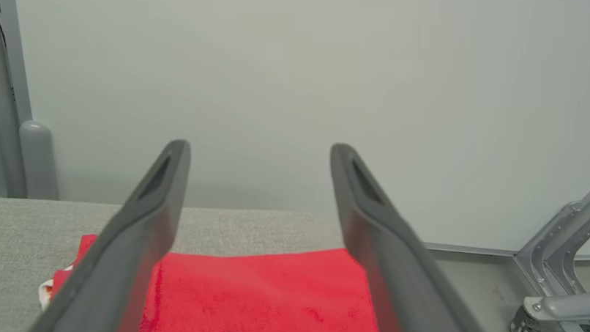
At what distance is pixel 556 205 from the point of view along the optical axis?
794mm

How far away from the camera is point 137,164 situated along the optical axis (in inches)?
21.12

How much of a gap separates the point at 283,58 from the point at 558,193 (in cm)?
65.4

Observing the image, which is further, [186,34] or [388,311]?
[186,34]

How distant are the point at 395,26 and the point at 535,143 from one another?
1.219 feet

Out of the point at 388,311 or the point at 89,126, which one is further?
the point at 89,126

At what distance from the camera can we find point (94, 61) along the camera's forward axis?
1.359ft

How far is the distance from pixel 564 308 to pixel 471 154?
1.171 ft

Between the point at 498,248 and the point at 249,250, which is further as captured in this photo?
the point at 498,248

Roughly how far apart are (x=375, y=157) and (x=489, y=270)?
17.64 inches

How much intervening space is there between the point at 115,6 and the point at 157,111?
14.8 cm

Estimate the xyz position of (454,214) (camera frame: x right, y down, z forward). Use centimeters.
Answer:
(31.6, 9.4, 75.0)

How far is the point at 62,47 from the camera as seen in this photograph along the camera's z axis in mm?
394

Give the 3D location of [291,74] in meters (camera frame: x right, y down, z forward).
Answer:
(-0.006, -0.125, 0.476)

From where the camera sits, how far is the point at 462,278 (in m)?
0.810

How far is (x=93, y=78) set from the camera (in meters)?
0.429

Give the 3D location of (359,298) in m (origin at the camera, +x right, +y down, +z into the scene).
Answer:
(0.041, 0.086, 0.245)

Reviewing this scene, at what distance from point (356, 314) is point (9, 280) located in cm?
21.2

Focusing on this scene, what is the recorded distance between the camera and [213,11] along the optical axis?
15.79 inches

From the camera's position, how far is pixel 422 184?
2.206 ft

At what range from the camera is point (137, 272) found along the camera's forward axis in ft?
0.229

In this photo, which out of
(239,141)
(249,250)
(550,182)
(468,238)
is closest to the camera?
(249,250)

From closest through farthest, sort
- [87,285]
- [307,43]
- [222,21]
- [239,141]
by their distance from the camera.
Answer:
[87,285] < [222,21] < [307,43] < [239,141]
